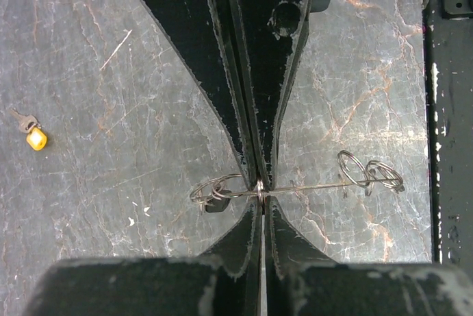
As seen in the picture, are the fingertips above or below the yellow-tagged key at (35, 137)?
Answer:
below
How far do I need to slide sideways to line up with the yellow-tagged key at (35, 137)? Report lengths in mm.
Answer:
305 left
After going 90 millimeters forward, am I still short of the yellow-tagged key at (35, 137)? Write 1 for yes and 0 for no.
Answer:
1
